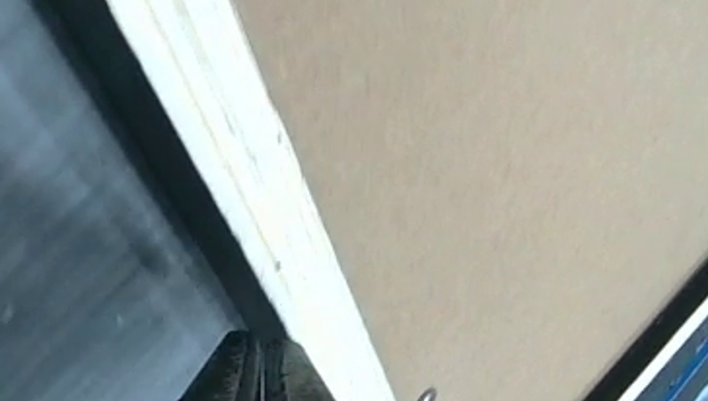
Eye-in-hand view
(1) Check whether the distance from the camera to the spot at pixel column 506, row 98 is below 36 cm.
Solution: yes
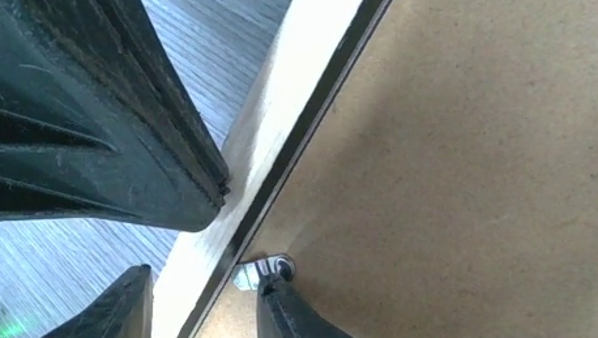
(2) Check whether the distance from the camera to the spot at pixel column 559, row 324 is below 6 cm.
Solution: no
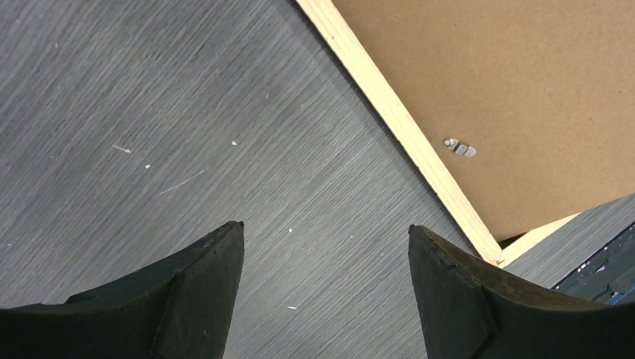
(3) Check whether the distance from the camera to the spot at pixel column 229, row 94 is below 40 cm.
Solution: yes
